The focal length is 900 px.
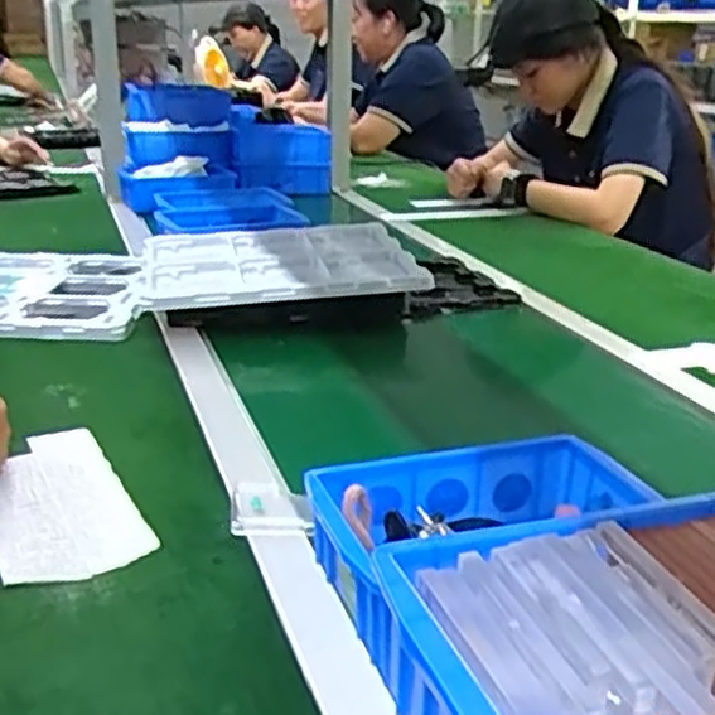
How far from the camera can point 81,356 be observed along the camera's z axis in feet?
3.19

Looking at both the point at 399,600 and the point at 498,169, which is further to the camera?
the point at 498,169

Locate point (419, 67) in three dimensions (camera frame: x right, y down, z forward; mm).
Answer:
(183, -861, 2699)

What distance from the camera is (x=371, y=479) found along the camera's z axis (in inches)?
23.14

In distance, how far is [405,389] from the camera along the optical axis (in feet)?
3.42

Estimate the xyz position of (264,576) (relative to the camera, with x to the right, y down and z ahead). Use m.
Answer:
(-0.060, 0.141, 0.579)

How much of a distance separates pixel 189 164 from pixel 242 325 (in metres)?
0.87

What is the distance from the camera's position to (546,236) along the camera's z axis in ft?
5.36

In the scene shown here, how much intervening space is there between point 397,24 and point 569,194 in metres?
1.23

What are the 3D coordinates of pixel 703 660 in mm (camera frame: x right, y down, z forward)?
(145, 127, 380)

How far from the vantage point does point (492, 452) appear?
61.5 centimetres

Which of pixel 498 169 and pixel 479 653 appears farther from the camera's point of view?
pixel 498 169

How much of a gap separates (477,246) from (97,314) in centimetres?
77.8

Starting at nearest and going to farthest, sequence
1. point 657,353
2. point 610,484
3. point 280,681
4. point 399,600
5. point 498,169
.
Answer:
point 399,600 < point 280,681 < point 610,484 < point 657,353 < point 498,169

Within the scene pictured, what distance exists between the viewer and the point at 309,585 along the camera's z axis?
0.56 m

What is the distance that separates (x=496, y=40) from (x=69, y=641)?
1532 millimetres

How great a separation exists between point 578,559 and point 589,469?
6.67 inches

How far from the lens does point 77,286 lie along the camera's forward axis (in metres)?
1.16

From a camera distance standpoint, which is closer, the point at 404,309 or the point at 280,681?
the point at 280,681

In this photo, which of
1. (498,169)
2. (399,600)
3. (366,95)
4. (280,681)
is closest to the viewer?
(399,600)

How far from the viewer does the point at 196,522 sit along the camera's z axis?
63.7 cm

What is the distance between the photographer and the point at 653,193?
66.14 inches

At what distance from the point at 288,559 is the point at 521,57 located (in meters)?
1.41
